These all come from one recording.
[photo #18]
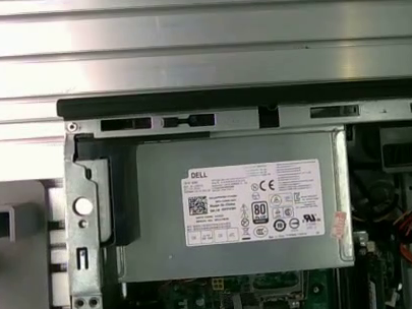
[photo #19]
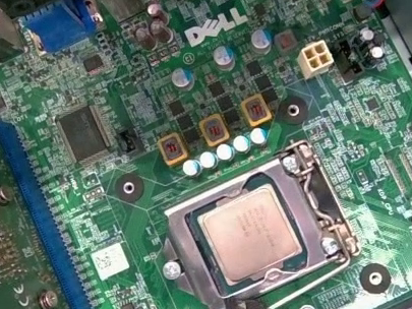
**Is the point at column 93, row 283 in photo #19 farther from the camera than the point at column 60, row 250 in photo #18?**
no

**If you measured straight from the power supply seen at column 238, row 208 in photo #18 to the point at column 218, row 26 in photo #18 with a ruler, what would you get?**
224 mm

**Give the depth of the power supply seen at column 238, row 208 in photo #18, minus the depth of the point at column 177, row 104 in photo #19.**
54 mm

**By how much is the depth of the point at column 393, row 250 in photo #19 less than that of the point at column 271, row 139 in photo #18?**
64 mm

